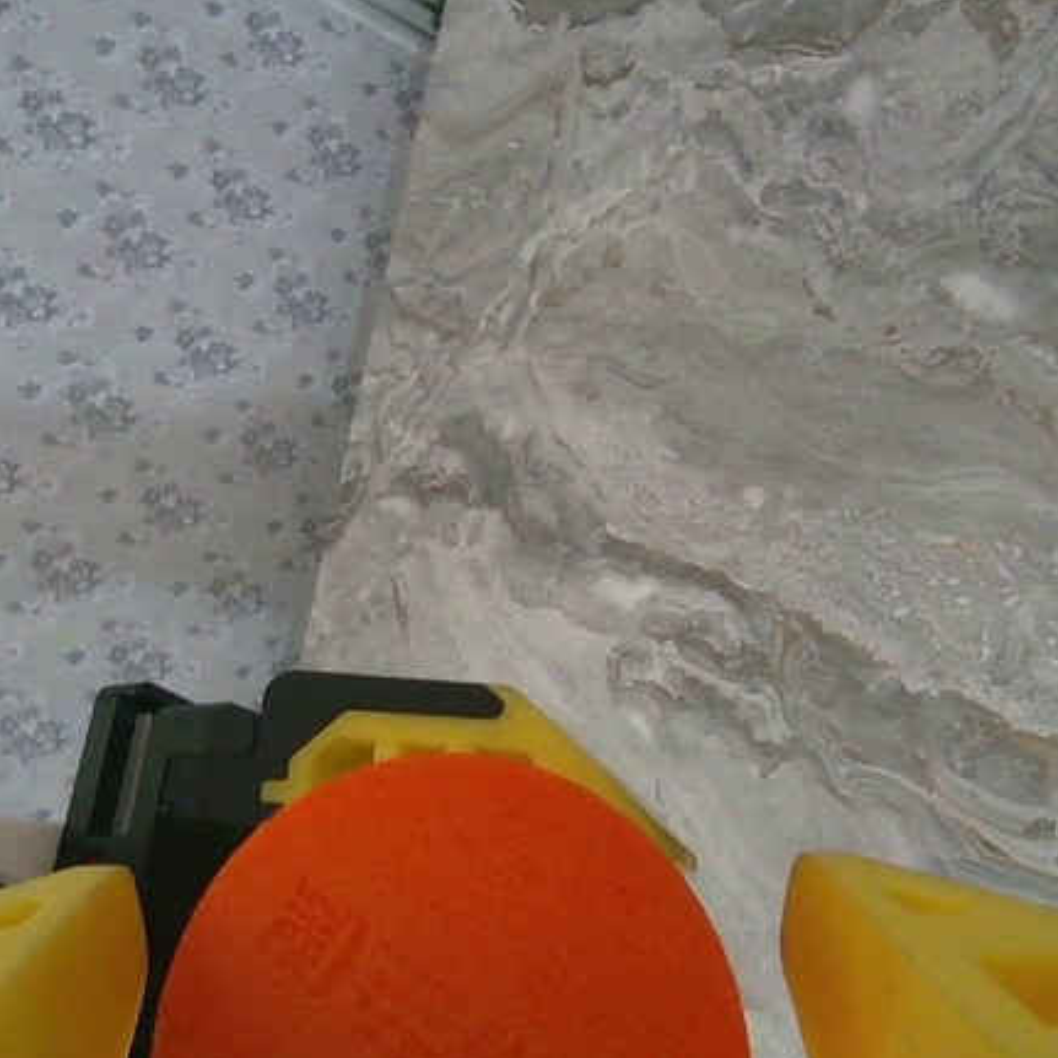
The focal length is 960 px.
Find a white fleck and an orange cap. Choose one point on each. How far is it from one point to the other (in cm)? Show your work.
White fleck: pixel (980, 298), depth ≈ 34.7 cm
Orange cap: pixel (445, 946), depth ≈ 7.9 cm
Difference in the image plane ≈ 22.9 cm
Depth difference = 34.7 − 7.9 = 26.8 cm
Straight-line distance = √(difference in the image plane² + depth difference²) = √(22.9² + 26.8²) = 35.3 cm
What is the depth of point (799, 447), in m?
0.40
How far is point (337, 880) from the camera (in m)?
0.08
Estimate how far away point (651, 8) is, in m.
0.51
